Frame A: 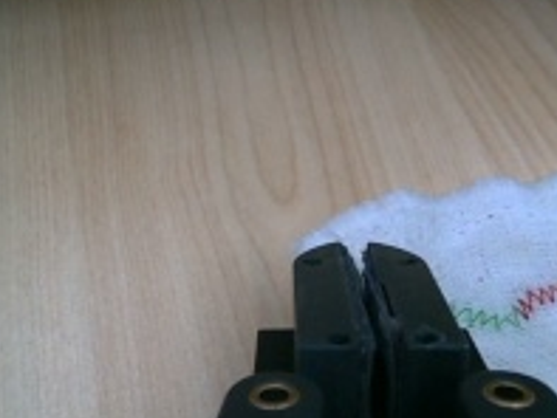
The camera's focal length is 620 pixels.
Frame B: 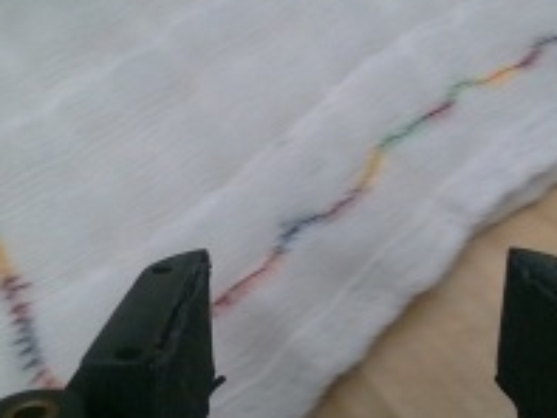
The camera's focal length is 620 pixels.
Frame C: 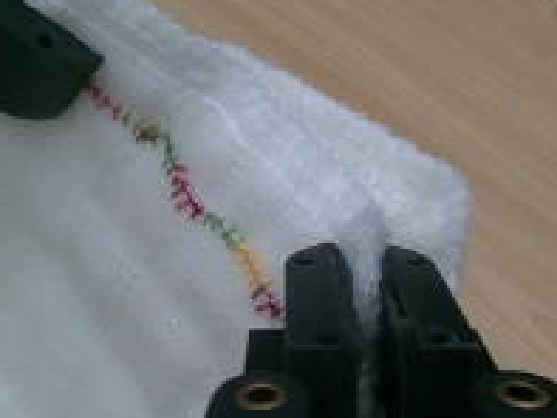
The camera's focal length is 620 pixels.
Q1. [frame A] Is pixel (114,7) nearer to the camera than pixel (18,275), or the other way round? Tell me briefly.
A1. The closer one is pixel (18,275).

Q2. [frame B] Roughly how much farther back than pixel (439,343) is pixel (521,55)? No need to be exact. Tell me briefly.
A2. It's 5 centimetres deeper.

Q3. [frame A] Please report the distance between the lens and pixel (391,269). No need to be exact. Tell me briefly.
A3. The depth is 9 centimetres.

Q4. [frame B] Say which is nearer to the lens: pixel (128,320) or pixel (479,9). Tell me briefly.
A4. Pretty sure it's pixel (128,320).

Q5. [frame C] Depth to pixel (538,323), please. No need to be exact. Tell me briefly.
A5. It's roughly 21 centimetres from the lens.

